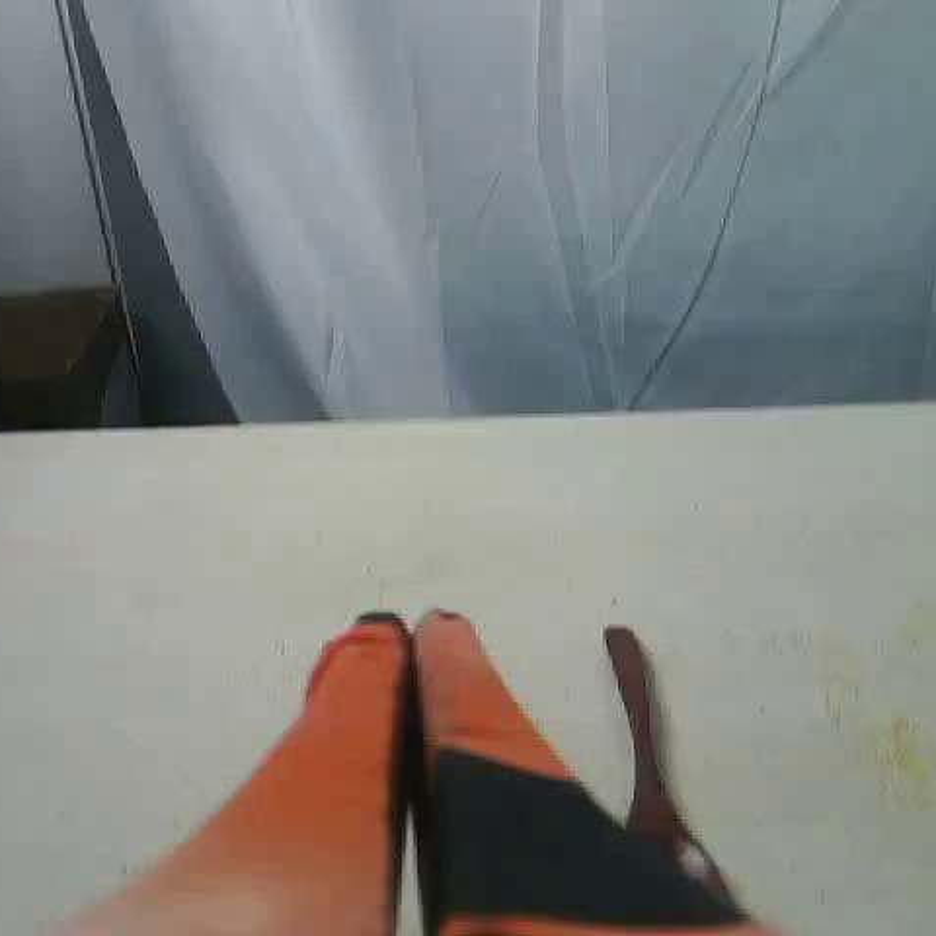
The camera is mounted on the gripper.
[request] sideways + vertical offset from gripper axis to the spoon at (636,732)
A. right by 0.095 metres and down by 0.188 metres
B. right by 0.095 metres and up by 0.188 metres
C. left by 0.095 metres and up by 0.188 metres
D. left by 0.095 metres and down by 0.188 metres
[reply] A.
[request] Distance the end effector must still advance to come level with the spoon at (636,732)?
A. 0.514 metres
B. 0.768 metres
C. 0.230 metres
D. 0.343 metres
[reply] C.
